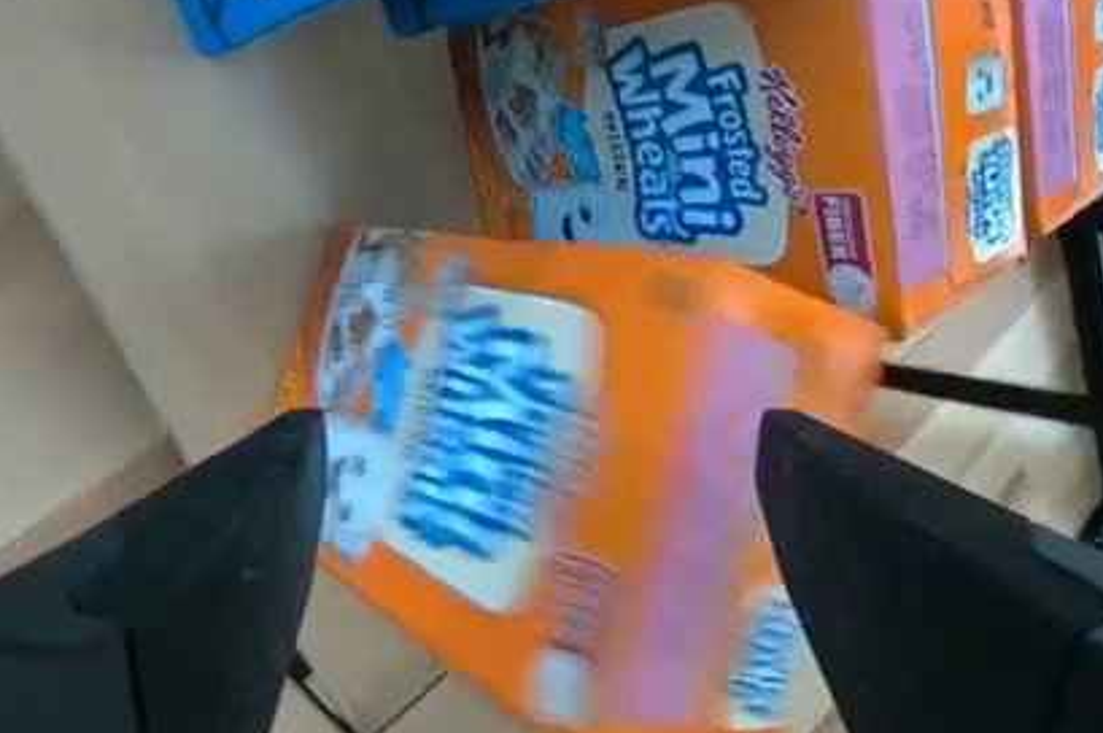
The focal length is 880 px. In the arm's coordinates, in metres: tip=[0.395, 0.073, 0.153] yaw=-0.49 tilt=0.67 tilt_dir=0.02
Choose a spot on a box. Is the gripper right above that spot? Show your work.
Box: pixel (548, 481)
Where the gripper would land: (238, 365)
Offset right in the image ≈ 0.020 m
Offset up in the image ≈ -0.011 m
Image right, in the arm's axes = (cos(yaw), sin(yaw)) = (cos(-0.49), sin(-0.49)) = (0.882, -0.471)
Image up, in the arm's axes = (-sin(yaw), cos(yaw)) = (0.471, 0.882)
Move = offset right × image right + offset up × image up = 0.020 × (0.882, -0.471) + (-0.011) × (0.471, 0.882) = (0.012, -0.019) m
Target = tip + move = (0.395, 0.073) + (0.012, -0.019) = (0.407, 0.054) m
Length of the move = √(0.012² + (-0.019)²) = 0.022 m
Lined up (within 0.02 m)? 0.022 ≥ 0.02, so no
